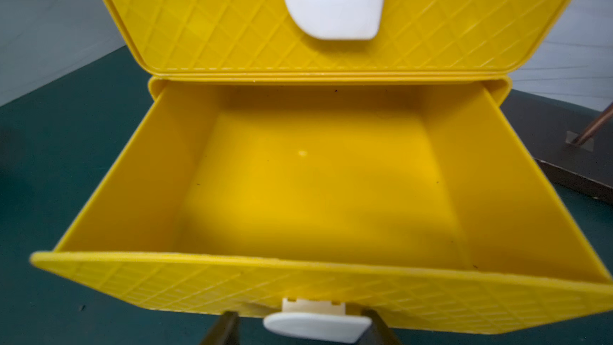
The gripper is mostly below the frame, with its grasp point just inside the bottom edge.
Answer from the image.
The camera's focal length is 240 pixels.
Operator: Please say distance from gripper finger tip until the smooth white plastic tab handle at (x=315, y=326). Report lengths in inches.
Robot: 0.3
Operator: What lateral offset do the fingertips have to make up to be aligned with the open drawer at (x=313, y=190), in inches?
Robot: right 0.5
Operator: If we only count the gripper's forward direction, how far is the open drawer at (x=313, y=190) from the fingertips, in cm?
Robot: 9.1
